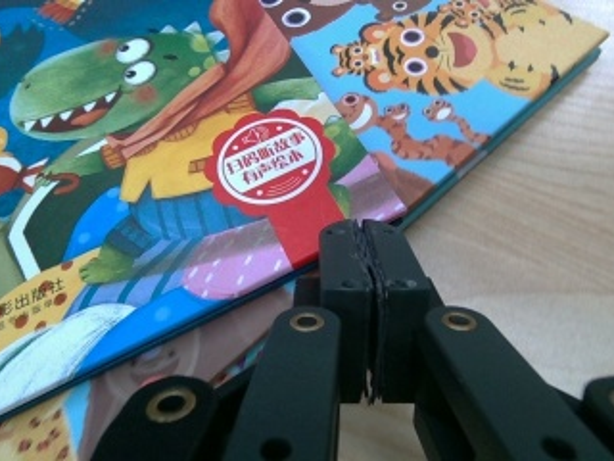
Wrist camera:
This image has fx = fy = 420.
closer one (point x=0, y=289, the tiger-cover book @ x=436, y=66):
point x=0, y=289
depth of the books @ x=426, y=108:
13.2 centimetres
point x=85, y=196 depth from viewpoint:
11.2 centimetres
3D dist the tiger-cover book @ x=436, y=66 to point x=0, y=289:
14.9 centimetres
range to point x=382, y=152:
12.7 centimetres
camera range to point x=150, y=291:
11.2 centimetres
